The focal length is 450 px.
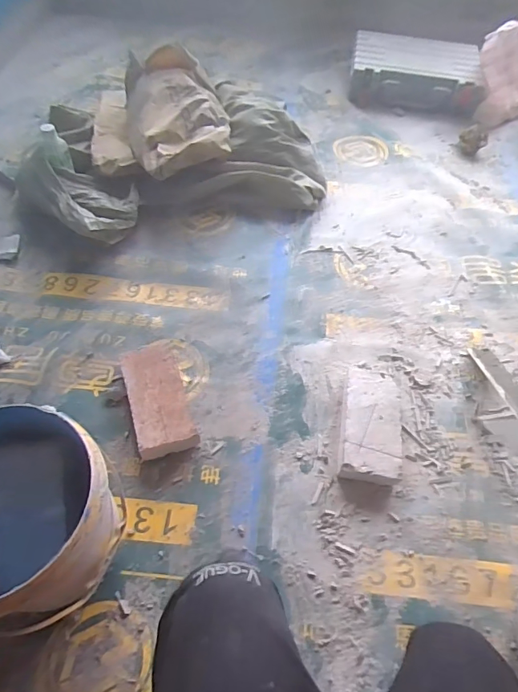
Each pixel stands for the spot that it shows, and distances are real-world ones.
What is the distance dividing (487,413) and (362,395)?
267 mm

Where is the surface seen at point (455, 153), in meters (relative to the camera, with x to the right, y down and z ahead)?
(0.594, -0.581, 1.374)

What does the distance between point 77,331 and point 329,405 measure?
0.547 meters

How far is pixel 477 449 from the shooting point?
854mm

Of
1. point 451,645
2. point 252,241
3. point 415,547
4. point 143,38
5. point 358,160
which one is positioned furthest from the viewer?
point 143,38

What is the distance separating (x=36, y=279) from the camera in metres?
1.053

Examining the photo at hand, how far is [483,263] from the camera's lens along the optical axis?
1117mm

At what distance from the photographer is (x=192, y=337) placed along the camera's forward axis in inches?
38.40

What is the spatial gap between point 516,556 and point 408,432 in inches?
10.32

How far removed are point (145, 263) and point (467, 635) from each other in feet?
3.029

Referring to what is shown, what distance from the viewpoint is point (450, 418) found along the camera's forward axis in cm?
89.1

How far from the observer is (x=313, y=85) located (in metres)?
1.565

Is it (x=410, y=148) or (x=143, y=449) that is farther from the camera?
(x=410, y=148)

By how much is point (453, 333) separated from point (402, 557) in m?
0.499

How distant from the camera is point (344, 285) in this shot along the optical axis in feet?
3.522

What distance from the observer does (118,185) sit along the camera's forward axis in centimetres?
112.5

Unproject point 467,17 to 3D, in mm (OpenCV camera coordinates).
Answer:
(817, -1284, 1775)

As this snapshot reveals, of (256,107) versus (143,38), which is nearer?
(256,107)

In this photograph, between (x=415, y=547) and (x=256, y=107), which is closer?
(x=415, y=547)

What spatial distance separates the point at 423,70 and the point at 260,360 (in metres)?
1.142

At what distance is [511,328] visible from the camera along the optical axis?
3.353 feet

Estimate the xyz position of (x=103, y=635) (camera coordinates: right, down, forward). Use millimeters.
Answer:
(-227, 422, 662)

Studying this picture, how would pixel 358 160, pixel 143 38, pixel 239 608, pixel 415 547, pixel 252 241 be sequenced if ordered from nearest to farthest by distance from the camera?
pixel 239 608 → pixel 415 547 → pixel 252 241 → pixel 358 160 → pixel 143 38
